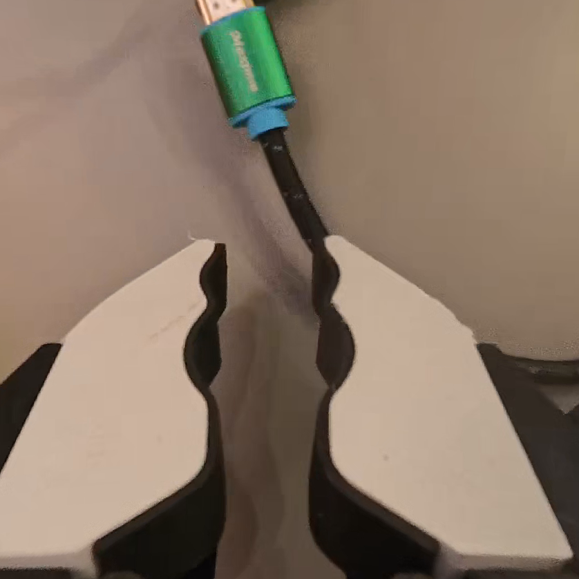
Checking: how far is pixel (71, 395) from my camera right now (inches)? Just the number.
3.2

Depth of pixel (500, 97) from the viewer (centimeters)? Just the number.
17.2

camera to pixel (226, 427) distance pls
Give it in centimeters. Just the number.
16.3

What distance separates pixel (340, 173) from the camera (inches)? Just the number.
6.7

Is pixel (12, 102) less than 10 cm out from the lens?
no

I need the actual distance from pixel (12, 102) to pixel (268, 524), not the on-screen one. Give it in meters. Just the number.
0.148

